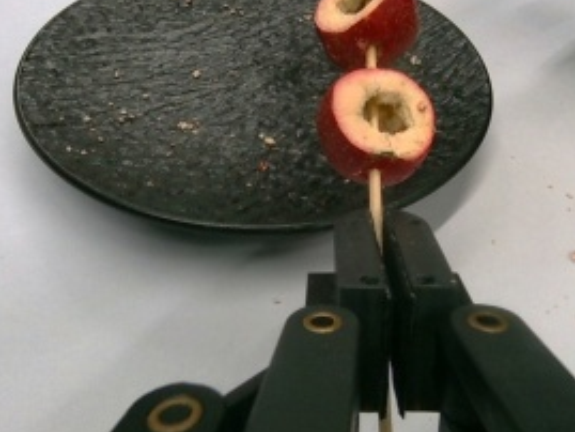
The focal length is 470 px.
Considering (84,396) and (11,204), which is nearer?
(84,396)

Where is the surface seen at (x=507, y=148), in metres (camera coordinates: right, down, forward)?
(0.105, -0.032, 0.213)

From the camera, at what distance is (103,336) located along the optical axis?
15.2 centimetres

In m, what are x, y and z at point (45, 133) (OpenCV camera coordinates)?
(-0.088, -0.030, 0.178)

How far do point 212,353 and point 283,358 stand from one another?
9.1 centimetres

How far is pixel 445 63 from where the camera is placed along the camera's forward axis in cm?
22.5

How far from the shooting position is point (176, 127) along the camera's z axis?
0.656 feet

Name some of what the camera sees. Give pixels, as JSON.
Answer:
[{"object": "skewer", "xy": [373, 195]}]

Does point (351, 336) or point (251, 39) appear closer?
point (351, 336)

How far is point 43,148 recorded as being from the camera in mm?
171

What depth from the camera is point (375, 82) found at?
9.5 centimetres

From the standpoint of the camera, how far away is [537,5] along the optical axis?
0.31m

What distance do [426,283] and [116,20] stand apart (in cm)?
22.5

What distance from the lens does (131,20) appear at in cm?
24.3

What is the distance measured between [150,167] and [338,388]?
0.14 metres

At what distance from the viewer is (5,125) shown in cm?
21.7

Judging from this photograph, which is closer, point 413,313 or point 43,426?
point 413,313

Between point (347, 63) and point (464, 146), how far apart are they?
0.08m
